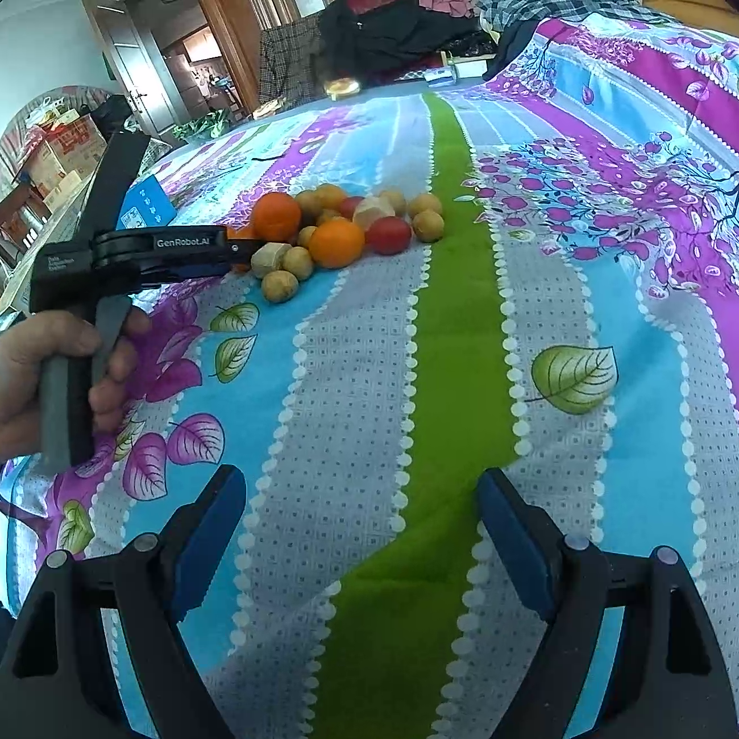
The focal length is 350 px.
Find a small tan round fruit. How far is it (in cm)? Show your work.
Position in the image: (278, 286)
Opposite edges: (262, 292), (297, 280)
Size in pixels = √((297 − 262)² + (292 − 280)²) = 37 px
True size ≈ 2.5 cm
Distance = focal length × true size / size in pixels = 350 × 2.5 / 37 = 23.6 cm
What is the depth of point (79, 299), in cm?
15.1
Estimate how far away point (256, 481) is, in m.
0.143
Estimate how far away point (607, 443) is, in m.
0.112
